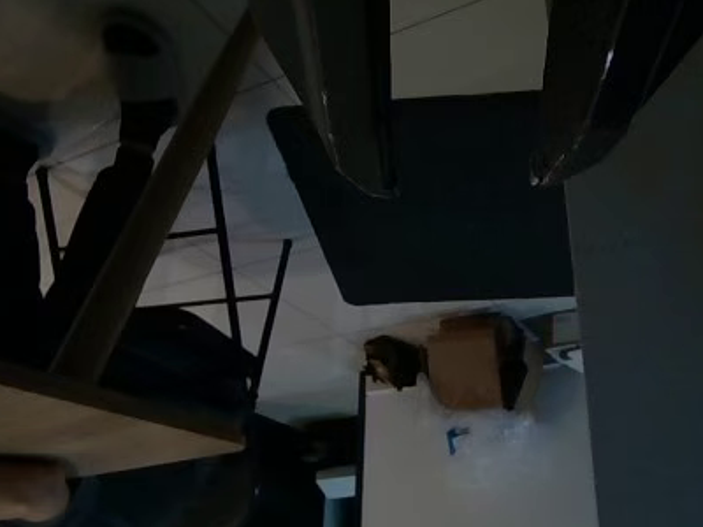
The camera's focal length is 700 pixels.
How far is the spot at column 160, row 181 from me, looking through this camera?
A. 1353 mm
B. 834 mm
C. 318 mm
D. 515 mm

B.

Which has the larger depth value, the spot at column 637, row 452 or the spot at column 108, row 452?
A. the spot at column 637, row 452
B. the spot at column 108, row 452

B.

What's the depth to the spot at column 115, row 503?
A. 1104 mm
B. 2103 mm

A.

